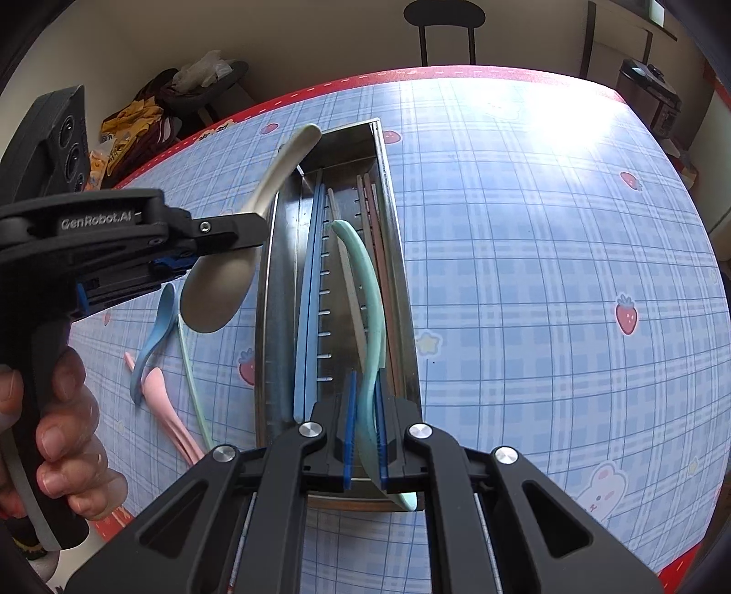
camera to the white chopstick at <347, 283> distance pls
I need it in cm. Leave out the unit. 20.7
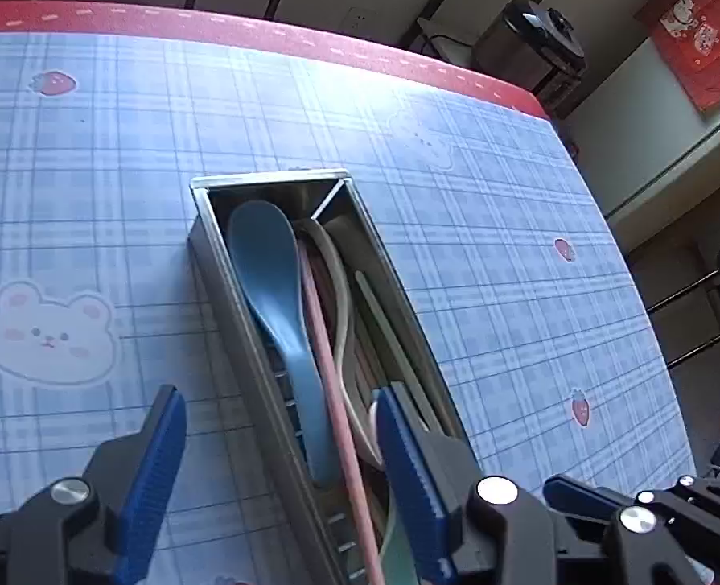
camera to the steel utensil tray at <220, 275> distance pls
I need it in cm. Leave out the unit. 22.8
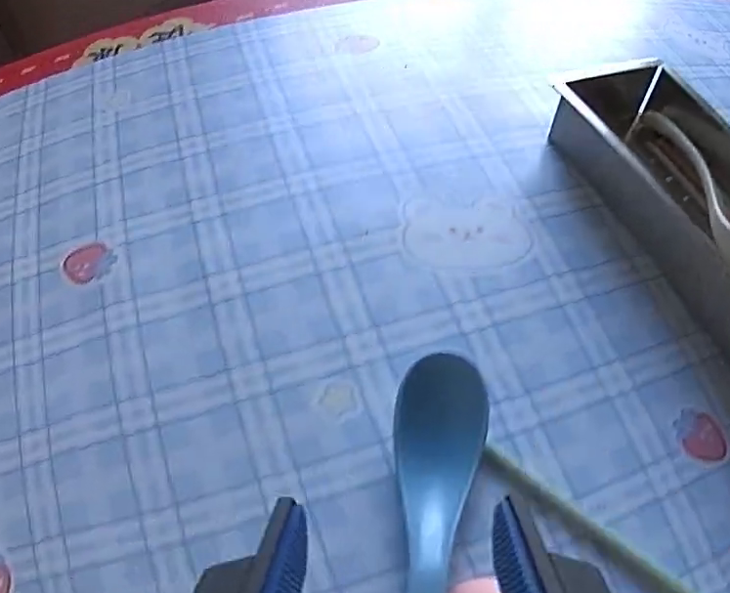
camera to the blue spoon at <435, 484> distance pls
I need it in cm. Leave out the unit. 21.5
